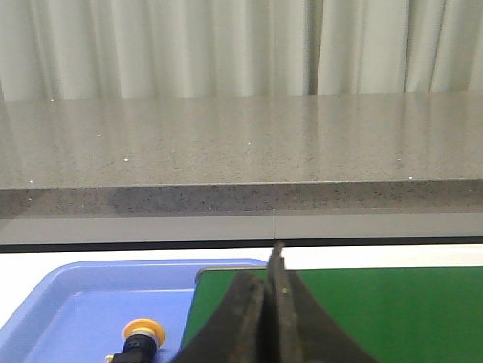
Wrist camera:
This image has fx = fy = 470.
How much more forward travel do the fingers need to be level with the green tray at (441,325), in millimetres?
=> 211 mm
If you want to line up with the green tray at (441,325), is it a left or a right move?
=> right
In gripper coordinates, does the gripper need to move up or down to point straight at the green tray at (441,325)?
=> down
